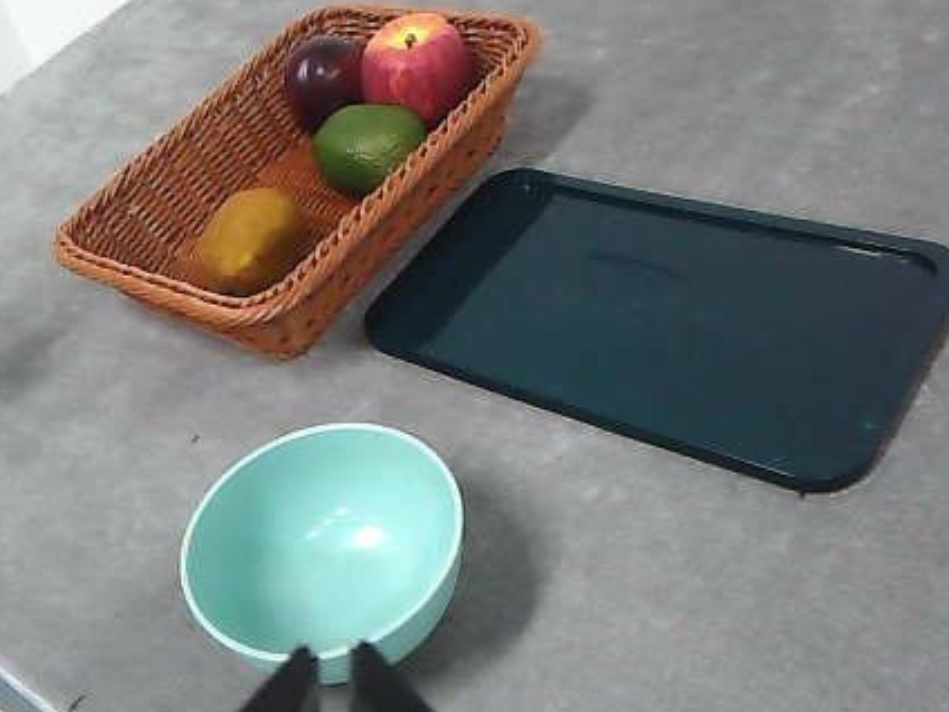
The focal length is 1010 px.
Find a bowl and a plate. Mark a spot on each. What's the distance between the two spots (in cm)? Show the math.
Bowl: pixel (323, 540), depth ≈ 46.2 cm
Plate: pixel (672, 316), depth ≈ 51.2 cm
Gap in the image plane ≈ 20.7 cm
Depth gap = 51.2 - 46.2 = 5.0 cm
Straight-line distance = sqrt(gap in the image plane^2 + depth gap^2) = sqrt(20.7^2 + 5.0^2) = 21.3 cm
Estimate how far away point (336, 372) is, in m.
0.557
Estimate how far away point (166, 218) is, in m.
0.656
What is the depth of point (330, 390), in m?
0.549
